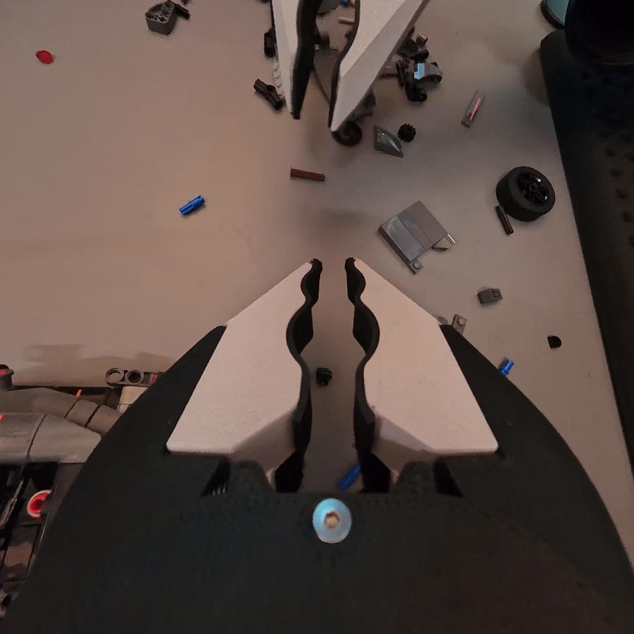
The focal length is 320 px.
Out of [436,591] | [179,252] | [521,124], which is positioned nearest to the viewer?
[436,591]

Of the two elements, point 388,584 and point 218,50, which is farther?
point 218,50

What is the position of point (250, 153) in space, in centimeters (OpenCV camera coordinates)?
(-4.5, -11.4, 21.6)

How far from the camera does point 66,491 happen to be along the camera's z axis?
11.1 cm

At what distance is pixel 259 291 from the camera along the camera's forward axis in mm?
195

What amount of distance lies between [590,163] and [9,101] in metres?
0.42

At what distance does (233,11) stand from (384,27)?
20.9 centimetres

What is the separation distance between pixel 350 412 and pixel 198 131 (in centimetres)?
20.6

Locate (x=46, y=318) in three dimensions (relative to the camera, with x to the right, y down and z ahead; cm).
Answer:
(-13.7, -0.1, 17.2)

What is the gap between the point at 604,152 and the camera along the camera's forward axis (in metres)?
0.25

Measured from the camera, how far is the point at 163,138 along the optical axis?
20.8cm

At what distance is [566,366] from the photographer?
218mm

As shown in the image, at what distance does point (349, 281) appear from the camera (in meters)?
0.12

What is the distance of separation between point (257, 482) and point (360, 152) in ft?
0.77

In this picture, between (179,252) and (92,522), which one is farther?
(179,252)

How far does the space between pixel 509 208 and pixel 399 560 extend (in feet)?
0.87

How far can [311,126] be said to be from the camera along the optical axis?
0.23m

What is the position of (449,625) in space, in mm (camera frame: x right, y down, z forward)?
(16, 37, 42)

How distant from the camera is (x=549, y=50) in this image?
0.29 meters

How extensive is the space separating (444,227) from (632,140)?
0.690 feet

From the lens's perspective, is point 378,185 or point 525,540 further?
point 378,185

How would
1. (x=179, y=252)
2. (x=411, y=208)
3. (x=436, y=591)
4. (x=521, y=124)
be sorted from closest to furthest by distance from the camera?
(x=436, y=591), (x=179, y=252), (x=411, y=208), (x=521, y=124)

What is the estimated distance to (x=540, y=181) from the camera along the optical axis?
0.24 meters
